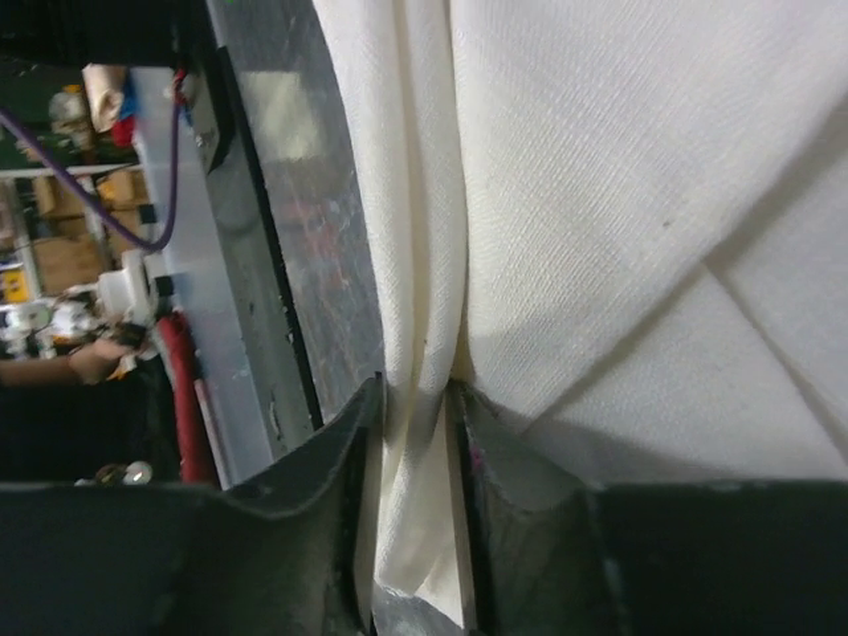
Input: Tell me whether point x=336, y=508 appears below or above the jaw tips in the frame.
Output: below
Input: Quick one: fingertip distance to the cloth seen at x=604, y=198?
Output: 7.8cm
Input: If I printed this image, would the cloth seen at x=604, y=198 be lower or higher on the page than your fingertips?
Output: higher
